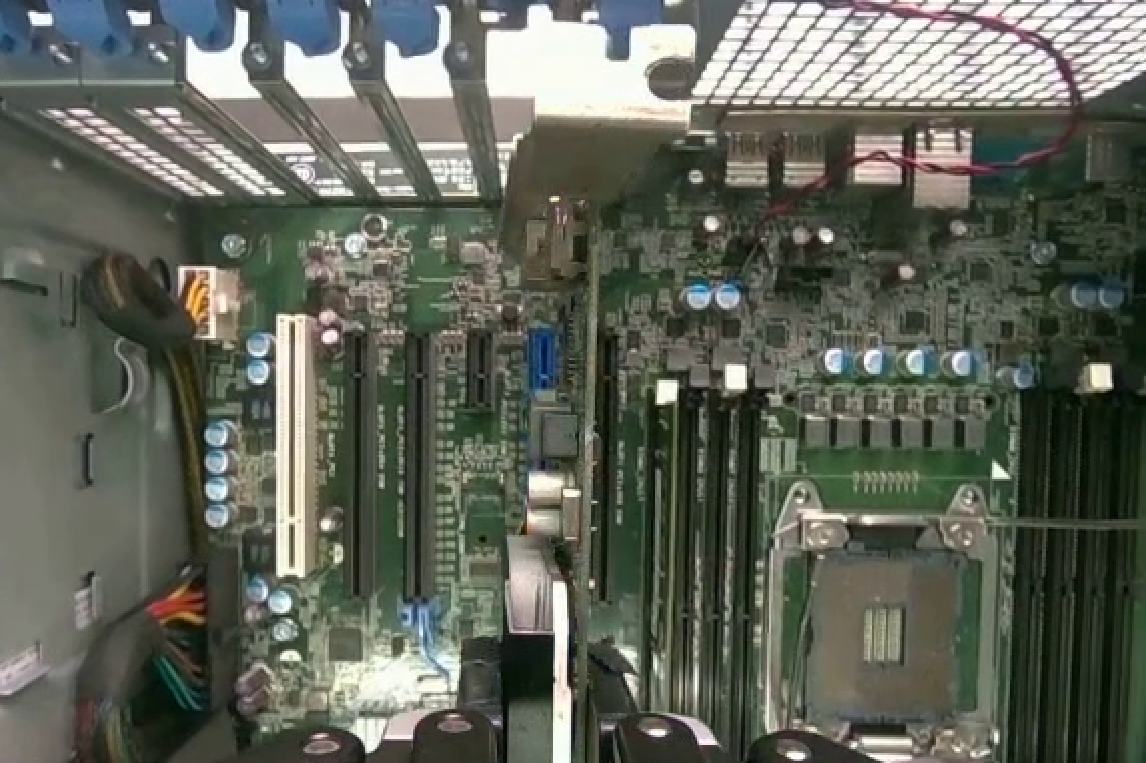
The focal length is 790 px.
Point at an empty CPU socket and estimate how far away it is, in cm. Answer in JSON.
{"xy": [886, 629], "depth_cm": 26.4}
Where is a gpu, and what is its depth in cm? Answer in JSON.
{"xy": [545, 659], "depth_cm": 12.8}
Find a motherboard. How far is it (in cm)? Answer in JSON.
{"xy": [467, 531], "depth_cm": 26.8}
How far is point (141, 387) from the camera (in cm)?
23.0
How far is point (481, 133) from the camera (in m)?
0.194
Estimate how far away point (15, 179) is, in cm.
18.1
